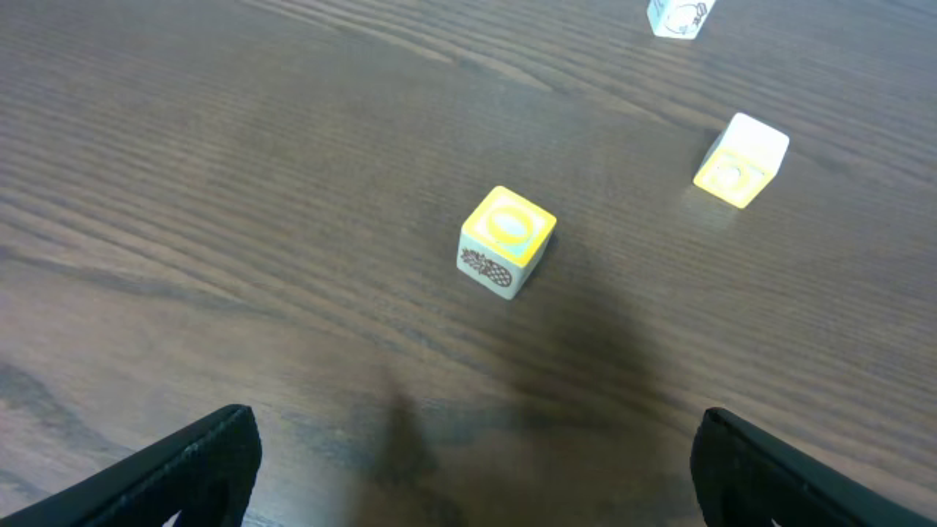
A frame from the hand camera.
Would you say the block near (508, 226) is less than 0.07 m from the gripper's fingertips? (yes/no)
No
